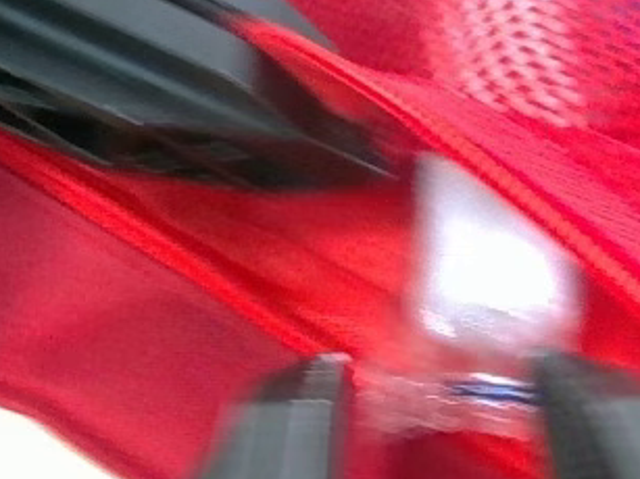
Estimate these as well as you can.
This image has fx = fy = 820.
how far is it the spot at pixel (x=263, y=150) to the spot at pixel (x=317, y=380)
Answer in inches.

1.8 inches

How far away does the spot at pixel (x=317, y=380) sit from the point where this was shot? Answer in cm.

8.4 centimeters

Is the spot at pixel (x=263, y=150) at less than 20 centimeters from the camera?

yep

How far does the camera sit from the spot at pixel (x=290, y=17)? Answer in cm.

12.2 centimeters

